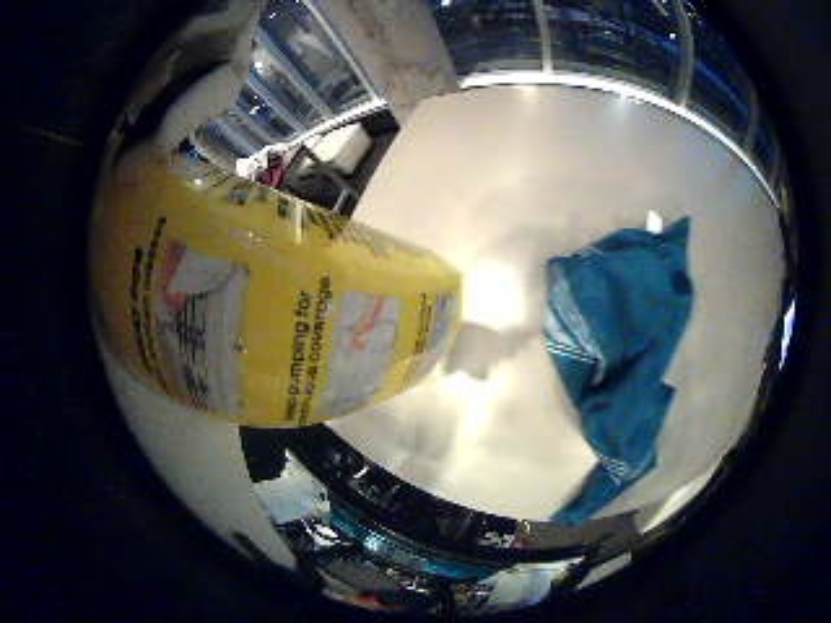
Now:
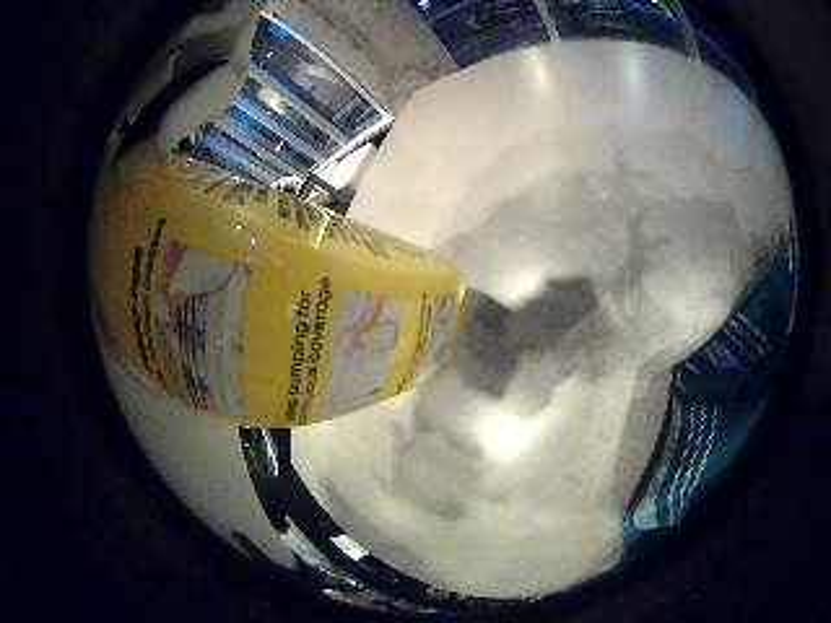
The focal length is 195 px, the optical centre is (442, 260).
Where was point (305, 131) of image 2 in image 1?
[286, 96]
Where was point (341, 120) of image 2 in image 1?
[326, 91]
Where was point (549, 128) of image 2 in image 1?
[508, 160]
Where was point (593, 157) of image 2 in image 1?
[525, 179]
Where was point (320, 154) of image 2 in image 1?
[299, 123]
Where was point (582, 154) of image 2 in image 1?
[520, 177]
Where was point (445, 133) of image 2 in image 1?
[448, 147]
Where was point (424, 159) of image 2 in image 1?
[433, 161]
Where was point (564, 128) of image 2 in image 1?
[516, 162]
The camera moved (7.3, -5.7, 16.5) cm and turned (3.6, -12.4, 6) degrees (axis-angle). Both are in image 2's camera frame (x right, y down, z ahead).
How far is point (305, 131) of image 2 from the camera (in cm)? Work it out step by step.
Same point in image 1: (286, 96)
Lens distortion: too large to triangulate
Depth ≈ 232.8 cm
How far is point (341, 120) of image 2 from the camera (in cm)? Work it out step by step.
Same point in image 1: (326, 91)
Lens distortion: too large to triangulate
Depth ≈ 202.5 cm
